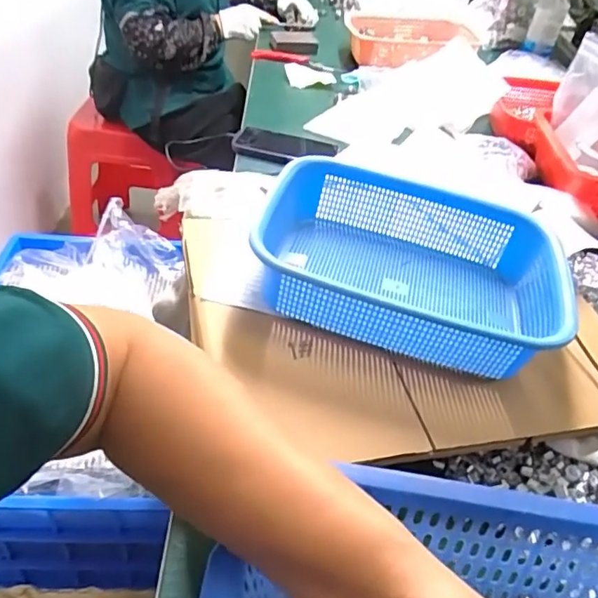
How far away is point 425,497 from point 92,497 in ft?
1.916

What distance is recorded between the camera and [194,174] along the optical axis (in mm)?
727

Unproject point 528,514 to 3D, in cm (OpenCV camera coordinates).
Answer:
(14.7, 13.8, 35.5)

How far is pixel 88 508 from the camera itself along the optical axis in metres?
0.778

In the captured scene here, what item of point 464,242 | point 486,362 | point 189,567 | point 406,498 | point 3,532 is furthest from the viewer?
point 3,532

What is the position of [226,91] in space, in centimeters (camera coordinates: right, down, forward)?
(-19.3, -55.0, 144.5)

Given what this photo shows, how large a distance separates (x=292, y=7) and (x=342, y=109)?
1.529 feet

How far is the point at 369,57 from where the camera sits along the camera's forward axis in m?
1.102

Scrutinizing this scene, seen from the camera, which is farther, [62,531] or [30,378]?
[62,531]

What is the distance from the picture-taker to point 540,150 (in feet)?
2.902

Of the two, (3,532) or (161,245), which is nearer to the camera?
(3,532)

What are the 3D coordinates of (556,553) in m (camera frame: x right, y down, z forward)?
(0.171, 0.169, 0.369)

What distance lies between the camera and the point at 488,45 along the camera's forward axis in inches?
50.69

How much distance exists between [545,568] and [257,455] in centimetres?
23.3

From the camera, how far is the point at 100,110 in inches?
61.12

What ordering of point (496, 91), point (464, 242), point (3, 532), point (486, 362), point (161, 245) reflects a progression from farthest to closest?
point (161, 245), point (496, 91), point (3, 532), point (464, 242), point (486, 362)

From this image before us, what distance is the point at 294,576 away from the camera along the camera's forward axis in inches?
10.78

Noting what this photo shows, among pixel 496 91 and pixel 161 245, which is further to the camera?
pixel 161 245

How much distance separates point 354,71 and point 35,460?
3.258 ft

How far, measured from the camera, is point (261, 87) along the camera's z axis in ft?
3.547

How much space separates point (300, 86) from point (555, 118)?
0.483 metres

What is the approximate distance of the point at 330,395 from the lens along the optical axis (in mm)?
449

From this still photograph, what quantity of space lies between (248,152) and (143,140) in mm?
716
